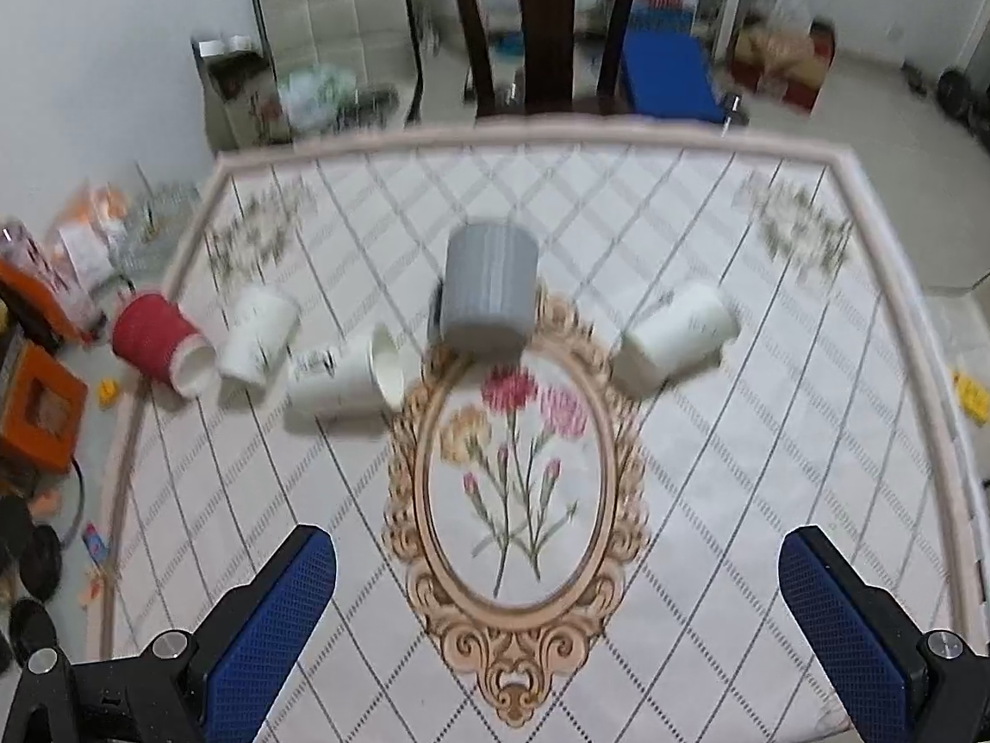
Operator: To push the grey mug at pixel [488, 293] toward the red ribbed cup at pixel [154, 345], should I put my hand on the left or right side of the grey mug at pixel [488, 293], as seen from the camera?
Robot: right
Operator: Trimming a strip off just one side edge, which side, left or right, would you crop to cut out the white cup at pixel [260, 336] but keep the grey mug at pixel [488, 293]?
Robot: left
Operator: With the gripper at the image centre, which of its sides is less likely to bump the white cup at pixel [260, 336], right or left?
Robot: right
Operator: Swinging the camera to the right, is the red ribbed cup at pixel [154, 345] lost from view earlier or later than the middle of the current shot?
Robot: earlier
